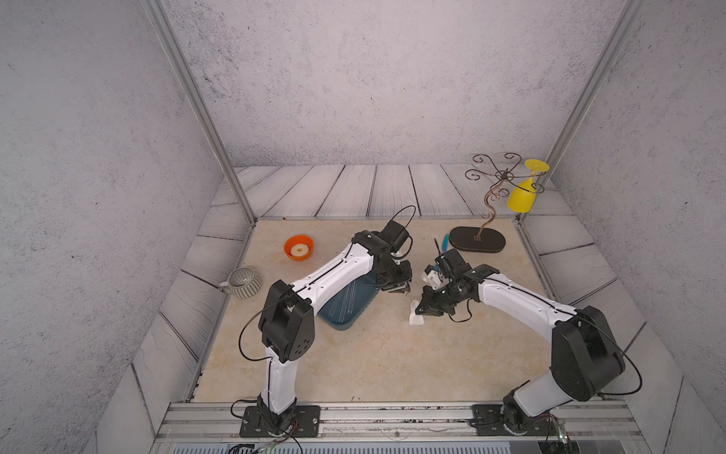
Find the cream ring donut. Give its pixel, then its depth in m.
(297, 249), 1.077 m
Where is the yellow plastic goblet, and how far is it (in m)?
(522, 198), 0.988 m
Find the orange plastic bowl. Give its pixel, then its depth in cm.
(298, 247), 108.6 cm
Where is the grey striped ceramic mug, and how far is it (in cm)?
(237, 284), 100.8 cm
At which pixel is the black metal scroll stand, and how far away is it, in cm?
(484, 240), 112.9 cm
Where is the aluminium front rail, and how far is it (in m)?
(397, 422), 0.756 m
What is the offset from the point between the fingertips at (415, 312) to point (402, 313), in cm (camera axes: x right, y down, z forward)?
-2.9, 3.0, 10.5
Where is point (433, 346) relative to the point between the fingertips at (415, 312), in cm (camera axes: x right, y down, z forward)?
5.9, 11.4, 3.4
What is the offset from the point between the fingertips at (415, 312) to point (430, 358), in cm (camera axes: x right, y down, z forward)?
4.6, 14.1, 1.0
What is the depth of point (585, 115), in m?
0.91
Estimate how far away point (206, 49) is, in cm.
79.3
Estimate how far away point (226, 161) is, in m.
1.03
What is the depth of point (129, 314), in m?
0.64
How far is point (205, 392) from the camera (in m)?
0.80
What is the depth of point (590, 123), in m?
0.89
